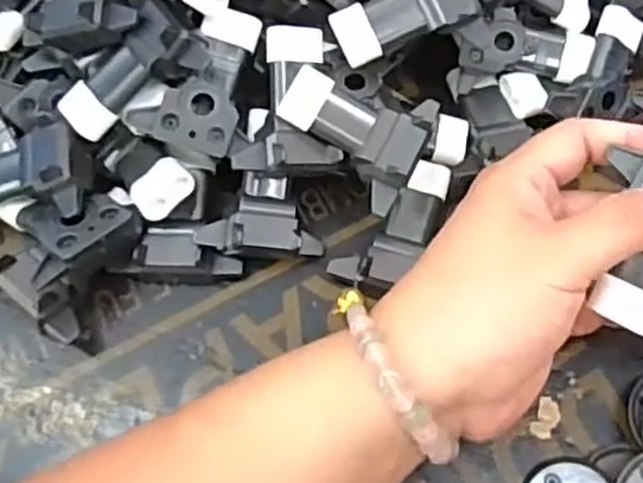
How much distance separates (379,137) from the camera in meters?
0.328

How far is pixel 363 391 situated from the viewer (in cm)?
25.4

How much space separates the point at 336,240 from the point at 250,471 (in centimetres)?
13.3

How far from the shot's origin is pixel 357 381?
25.4cm

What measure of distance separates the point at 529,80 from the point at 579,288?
0.499 feet

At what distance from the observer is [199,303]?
1.195 ft

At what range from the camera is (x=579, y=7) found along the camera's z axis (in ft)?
1.168

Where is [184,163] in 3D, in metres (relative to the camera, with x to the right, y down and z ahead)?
(-0.062, -0.038, 0.361)

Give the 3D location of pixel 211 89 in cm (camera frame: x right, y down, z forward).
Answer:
(-4.7, -6.7, 33.5)

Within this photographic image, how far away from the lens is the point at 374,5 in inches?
12.97

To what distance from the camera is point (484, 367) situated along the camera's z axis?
0.253 meters

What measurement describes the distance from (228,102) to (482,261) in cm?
14.1

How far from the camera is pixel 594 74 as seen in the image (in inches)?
13.79

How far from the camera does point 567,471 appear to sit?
32.2 cm

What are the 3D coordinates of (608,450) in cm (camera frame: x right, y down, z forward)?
(12.2, 8.7, 32.8)

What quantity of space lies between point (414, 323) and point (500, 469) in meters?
0.110
